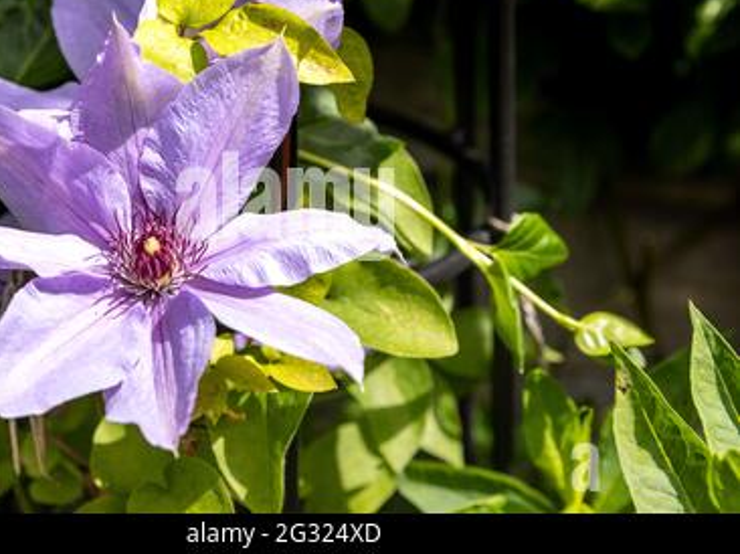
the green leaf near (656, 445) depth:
83.0 centimeters
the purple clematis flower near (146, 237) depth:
81.2 centimeters
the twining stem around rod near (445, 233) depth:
90.0 centimeters
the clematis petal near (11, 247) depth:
77.8 centimeters
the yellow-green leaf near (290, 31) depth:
82.0 centimeters
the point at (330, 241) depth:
78.5 centimeters
